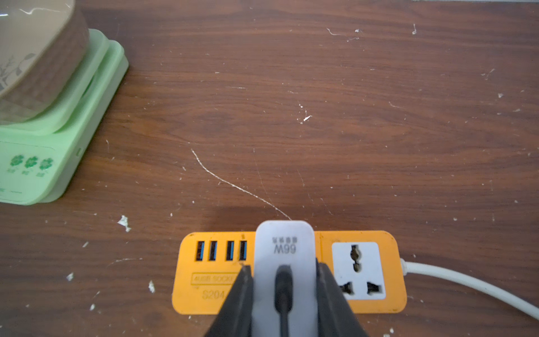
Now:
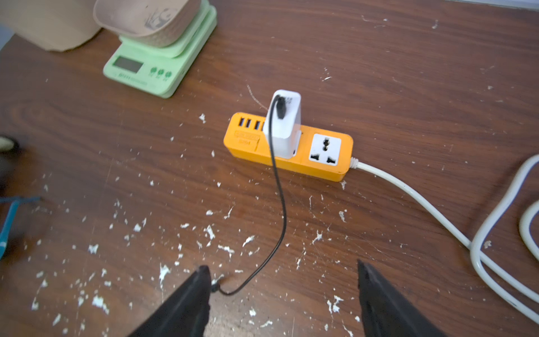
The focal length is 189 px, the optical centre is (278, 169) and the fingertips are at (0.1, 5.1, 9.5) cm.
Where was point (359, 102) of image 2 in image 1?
[358, 146]
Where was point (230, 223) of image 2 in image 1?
out of view
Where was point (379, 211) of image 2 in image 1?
[438, 315]
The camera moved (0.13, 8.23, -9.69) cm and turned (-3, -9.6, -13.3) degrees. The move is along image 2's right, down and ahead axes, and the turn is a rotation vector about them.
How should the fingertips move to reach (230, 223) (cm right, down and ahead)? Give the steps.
In image 1: out of view, so can't triangulate
Estimated depth: about 24.4 cm
Right of the camera: about -6.2 cm
Down from the camera: about 6.5 cm
Offset = (right, down, depth) - fingertips = (-6.2, 6.5, 24.4) - (0.1, 5.1, 9.5) = (-6.3, 1.4, 14.9) cm
If I closed now, would that point be between the fingertips? no
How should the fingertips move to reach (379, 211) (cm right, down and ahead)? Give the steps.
In image 1: (438, 315)
Lens distortion: small
Corrected for the turn = (438, 315) rotated by (3, 9.6, 13.3) degrees = (447, 360)
Disparity in y = 360 - 211 = 149 px
Pixels from centre = 360 - 169 = 191 px
Depth = (focal length * move down - pixels from centre * move ahead) / disparity = (189 * 8.23 - 191 * (-9.69)) / 149 = (1555.47 - (-1850.79)) / 149 = 3406.26 / 149 = 22.9 cm
Right of the camera: about 12.2 cm
Down from the camera: about 4.7 cm
Offset = (right, down, depth) - fingertips = (12.2, 4.7, 22.9) - (0.1, 5.1, 9.5) = (12.1, -0.4, 13.4) cm
If I closed now, would that point be between the fingertips? no
